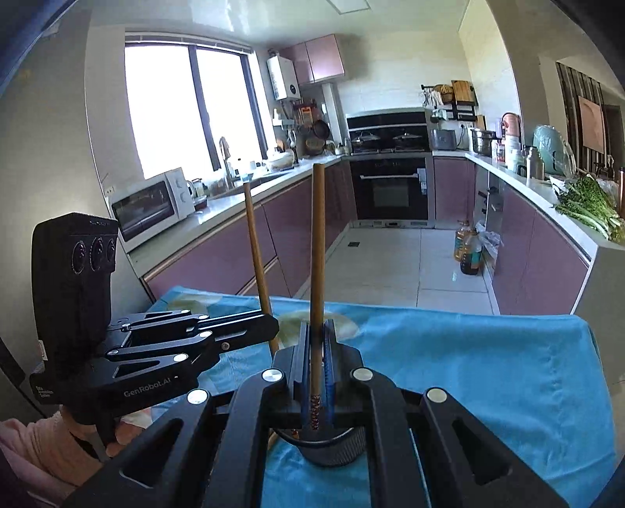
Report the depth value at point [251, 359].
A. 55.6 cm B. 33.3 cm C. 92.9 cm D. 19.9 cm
B.
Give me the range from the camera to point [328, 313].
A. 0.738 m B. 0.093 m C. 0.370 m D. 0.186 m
C.
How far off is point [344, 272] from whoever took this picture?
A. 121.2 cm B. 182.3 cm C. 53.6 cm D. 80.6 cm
B.
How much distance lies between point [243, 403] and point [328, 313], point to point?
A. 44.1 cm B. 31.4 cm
B.
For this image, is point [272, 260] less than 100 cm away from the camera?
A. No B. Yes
A.
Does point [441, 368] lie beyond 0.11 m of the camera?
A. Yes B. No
A.
